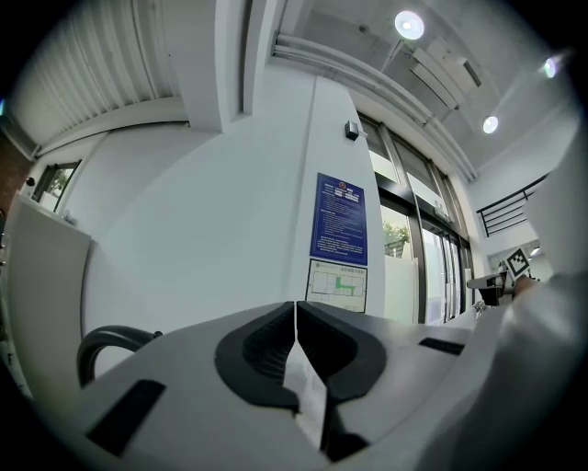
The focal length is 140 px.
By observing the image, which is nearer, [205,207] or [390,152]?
[205,207]

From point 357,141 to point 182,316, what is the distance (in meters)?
1.504

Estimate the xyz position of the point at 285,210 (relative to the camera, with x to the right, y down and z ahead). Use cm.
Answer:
(-3.9, -10.9, 59.9)

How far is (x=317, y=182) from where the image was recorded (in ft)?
2.241

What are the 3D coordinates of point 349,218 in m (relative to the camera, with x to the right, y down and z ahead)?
(0.277, -0.084, 0.663)

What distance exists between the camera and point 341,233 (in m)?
0.626

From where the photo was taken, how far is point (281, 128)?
0.775 m

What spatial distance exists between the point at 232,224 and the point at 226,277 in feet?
0.686

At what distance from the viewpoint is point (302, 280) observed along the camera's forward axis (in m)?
0.524

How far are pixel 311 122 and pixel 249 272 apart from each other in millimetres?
1086

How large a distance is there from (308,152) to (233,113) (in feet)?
1.887

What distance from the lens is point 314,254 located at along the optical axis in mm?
566

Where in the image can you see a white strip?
(310, 398)

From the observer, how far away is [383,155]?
1.805 metres

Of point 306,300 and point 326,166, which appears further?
point 326,166

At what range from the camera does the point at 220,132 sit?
66.2 cm

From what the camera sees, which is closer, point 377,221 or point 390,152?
point 377,221

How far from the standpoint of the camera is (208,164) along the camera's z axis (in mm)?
585
